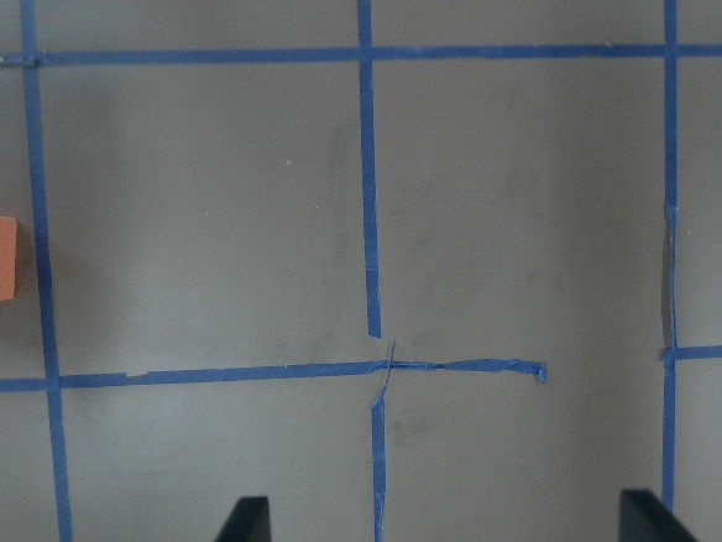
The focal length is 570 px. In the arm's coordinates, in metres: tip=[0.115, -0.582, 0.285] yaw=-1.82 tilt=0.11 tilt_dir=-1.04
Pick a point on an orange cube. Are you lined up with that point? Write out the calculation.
Orange cube: pixel (6, 223)
Where the gripper would land: (388, 363)
Gap right in the image: about -0.275 m
Gap up in the image: about 0.111 m
Image right, in the arm's axes = (cos(yaw), sin(yaw)) = (cos(-1.82), sin(-1.82)) = (-0.247, -0.969)
Image up, in the arm's axes = (-sin(yaw), cos(yaw)) = (0.969, -0.247)
Move = gap right * image right + gap up * image up = -0.275 * (-0.247, -0.969) + 0.111 * (0.969, -0.247) = (0.175, 0.239) m
Target = tip + move = (0.115, -0.582) + (0.175, 0.239) = (0.290, -0.343) m
Length of the move = sqrt(0.175^2 + 0.239^2) = 0.296 m
Lined up (within 0.02 m)? 0.296 >= 0.02, so no
